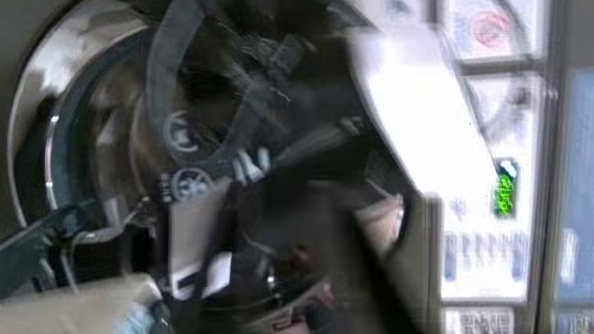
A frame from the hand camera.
Is the surface at (54, 177) nearer the camera than the surface at (553, 97) is? (yes/no)
Answer: no
In the actual world, the surface at (591, 192) is how far from the surface at (493, 70) (centimetres)? Just the number.
Answer: 16.0
Where along the depth axis is the surface at (493, 70), counting from the camera (centimetres)? Just the number.
Answer: 64.0
How far back from the lens is the surface at (591, 192) (centimetres)? Just the number.
Answer: 65.2
Judging from the image, how far is the surface at (89, 199) from the surface at (22, 47) (centimetres)? Just the number.
Answer: 21.2
